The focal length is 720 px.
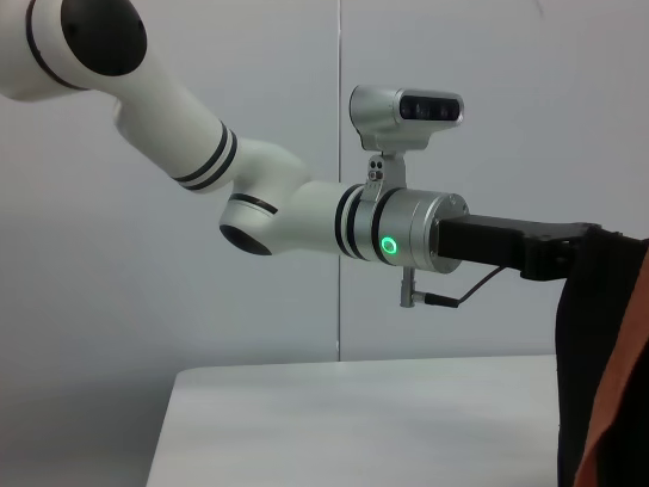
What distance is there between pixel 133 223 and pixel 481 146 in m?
0.41

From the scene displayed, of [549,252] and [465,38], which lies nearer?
[549,252]

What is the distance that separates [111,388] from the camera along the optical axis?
824mm

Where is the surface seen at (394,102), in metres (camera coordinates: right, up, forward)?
(0.050, 0.101, 0.516)

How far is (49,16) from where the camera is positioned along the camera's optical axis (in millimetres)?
459

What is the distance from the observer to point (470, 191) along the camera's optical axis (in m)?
0.85

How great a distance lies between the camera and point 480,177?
85.4 cm

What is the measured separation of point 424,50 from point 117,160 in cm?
36.5

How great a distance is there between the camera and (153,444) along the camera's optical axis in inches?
33.03

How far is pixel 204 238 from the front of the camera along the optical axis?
0.82 meters

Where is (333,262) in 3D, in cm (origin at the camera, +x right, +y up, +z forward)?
(1.0, -2.2, 84.6)

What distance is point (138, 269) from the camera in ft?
2.67

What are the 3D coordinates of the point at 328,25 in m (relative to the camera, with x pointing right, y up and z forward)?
(0.005, 0.244, 0.811)

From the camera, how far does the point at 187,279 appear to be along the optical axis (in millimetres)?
824

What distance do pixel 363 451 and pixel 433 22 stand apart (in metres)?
0.50

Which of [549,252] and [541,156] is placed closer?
[549,252]

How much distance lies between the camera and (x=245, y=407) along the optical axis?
67.4cm

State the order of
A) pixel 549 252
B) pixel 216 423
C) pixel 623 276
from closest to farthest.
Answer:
1. pixel 623 276
2. pixel 549 252
3. pixel 216 423

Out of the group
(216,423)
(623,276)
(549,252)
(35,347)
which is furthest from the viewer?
(35,347)

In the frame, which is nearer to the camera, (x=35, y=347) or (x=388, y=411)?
(x=388, y=411)

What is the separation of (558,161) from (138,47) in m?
0.56

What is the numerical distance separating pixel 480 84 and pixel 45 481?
668 mm

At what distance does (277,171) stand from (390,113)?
0.401ft
